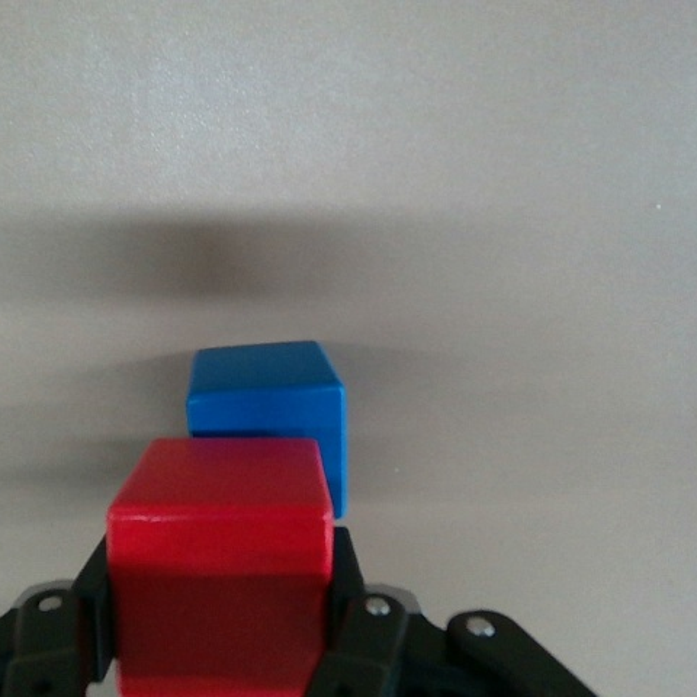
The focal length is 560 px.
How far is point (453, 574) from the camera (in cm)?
25.6
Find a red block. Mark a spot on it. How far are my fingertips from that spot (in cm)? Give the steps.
Where the fingertips would meet: at (232, 555), depth ≈ 16.4 cm
Red block: at (219, 558), depth ≈ 12.6 cm
Forward = object depth - fingertip depth = 12.6 - 16.4 = -3.8 cm
Right of the fingertips ≈ 0.0 cm
Down from the fingertips ≈ -1.3 cm
Distance = √(forward² + right² + down²) = √((-3.8)² + 0.0² + (-1.3)²) = 4.0 cm
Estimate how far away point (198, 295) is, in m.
0.21
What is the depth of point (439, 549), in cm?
25.1
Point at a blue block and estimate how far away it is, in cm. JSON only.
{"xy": [269, 411], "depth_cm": 17.5}
